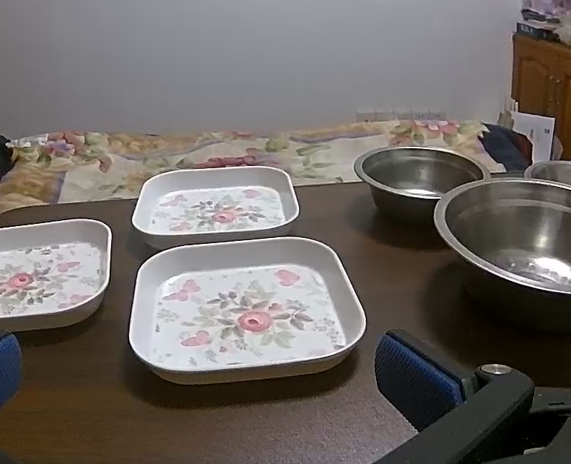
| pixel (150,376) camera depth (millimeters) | 318 |
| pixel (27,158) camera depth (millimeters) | 1315 |
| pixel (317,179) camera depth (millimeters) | 1308 |
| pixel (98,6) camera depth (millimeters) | 2015 |
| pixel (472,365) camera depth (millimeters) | 322 |
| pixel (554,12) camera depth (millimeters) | 1941 |
